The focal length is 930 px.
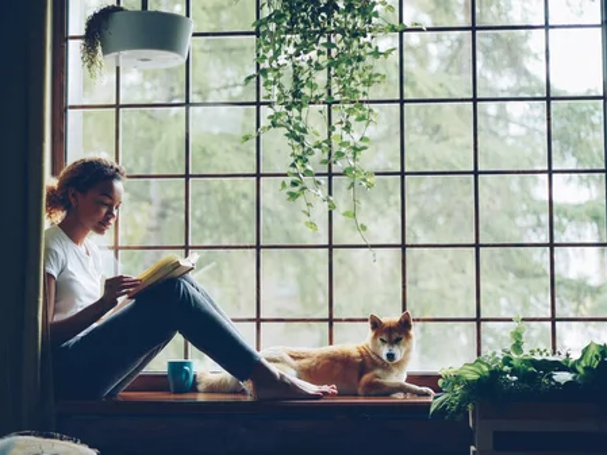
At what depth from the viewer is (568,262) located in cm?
315

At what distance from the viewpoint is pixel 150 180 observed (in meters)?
3.23

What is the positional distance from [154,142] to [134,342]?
31.9 inches

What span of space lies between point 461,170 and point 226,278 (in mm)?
889

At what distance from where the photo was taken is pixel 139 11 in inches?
117

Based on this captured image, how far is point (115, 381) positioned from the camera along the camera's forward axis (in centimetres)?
280

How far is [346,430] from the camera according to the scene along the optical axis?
8.99 feet

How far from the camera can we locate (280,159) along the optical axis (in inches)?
127

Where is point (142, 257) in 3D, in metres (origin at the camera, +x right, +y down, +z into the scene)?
(-0.56, 0.10, 3.21)

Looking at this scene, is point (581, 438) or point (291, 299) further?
point (291, 299)

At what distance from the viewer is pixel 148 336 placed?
2749mm

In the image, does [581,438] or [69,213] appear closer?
[581,438]

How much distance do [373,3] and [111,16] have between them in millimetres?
857

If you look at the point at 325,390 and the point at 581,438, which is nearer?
the point at 581,438

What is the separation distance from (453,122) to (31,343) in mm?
1570

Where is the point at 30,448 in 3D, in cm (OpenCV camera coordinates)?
(-66, 53, 221)

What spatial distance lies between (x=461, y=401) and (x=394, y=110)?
1.17m

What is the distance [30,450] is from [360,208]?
1.43m

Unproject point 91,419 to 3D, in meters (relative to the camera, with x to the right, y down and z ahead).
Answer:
(-0.64, 0.58, 2.78)

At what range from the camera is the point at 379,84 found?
3211mm

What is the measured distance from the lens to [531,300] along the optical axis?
3.15 m
